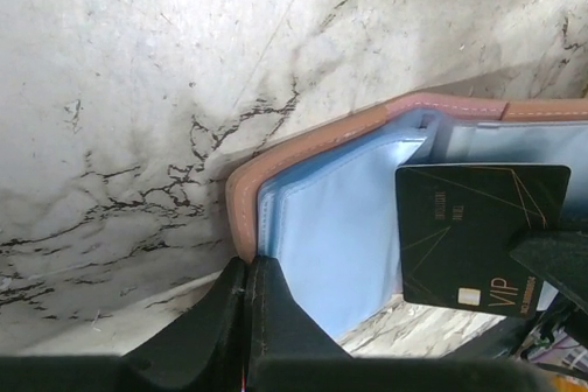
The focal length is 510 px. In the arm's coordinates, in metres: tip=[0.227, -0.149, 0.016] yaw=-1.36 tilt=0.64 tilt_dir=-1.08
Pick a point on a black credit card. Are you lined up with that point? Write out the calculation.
Black credit card: pixel (471, 207)
Spot straight below the gripper: (237, 253)
Offset right in the picture ≈ 0.081 m
Offset up in the picture ≈ -0.004 m
Picture right, in the arm's axes = (cos(yaw), sin(yaw)) = (cos(-1.36), sin(-1.36)) = (0.209, -0.978)
Picture up, in the arm's axes = (-sin(yaw), cos(yaw)) = (0.978, 0.209)
Move = offset right × picture right + offset up × picture up = 0.081 × (0.209, -0.978) + (-0.004) × (0.978, 0.209) = (0.013, -0.080) m
Target = tip + move = (0.227, -0.149) + (0.013, -0.080) = (0.240, -0.229) m
Distance to move = √(0.013² + (-0.080)²) = 0.081 m
Lined up (within 0.02 m)? 0.081 ≥ 0.02, so no
